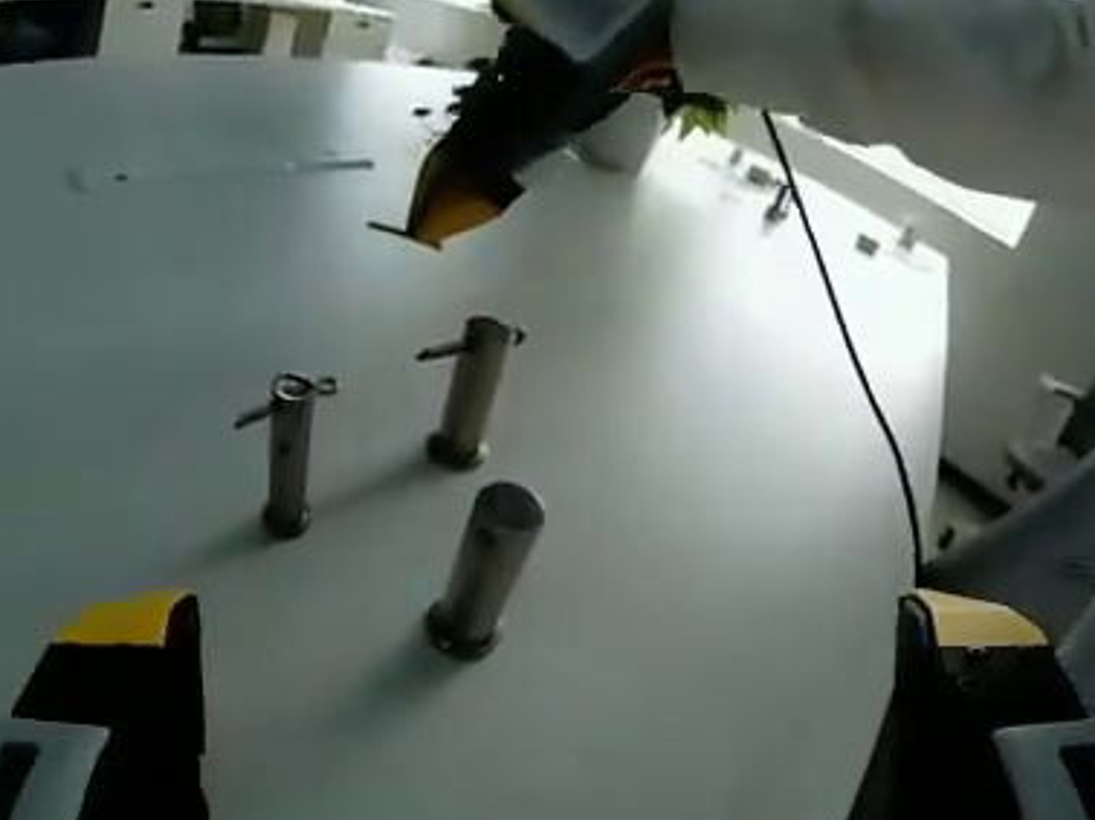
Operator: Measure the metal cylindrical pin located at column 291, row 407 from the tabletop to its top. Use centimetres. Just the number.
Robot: 6.2
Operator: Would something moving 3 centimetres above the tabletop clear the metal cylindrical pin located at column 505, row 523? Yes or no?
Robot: No.
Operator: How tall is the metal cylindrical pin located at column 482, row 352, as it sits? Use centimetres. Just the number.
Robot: 6.5
